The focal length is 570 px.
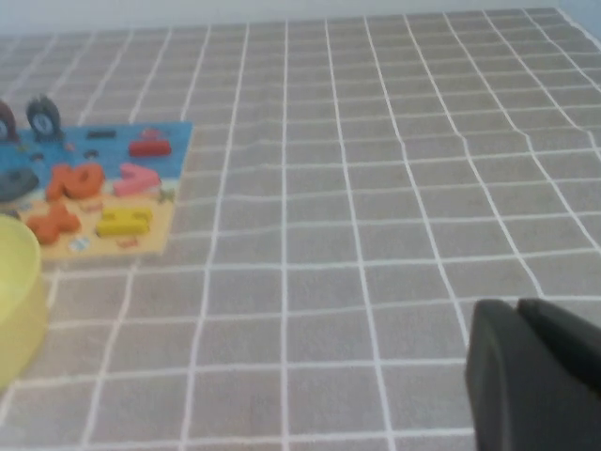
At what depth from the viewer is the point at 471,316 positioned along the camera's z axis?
311mm

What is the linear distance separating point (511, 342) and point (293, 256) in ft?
0.887

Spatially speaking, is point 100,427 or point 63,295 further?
point 63,295

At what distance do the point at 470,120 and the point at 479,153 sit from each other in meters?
0.054

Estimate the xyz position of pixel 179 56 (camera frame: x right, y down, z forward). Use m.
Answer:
(-0.129, -0.200, 0.650)

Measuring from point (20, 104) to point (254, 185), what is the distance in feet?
0.993

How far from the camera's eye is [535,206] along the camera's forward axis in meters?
0.383

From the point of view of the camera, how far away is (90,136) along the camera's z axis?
1.635 feet

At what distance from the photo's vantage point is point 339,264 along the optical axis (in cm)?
35.2

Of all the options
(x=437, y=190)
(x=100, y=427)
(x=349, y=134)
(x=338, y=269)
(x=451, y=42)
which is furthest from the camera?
(x=451, y=42)

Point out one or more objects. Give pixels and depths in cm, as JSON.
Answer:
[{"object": "orange plus", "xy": [52, 223], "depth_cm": 39.0}]

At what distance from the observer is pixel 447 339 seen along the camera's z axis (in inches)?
11.79

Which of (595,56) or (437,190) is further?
(595,56)

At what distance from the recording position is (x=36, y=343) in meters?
0.311

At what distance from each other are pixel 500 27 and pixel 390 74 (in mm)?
176

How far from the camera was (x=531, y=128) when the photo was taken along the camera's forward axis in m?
0.464

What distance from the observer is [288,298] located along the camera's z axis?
1.092 ft

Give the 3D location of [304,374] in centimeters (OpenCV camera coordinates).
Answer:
(0.6, 7.3, 29.0)
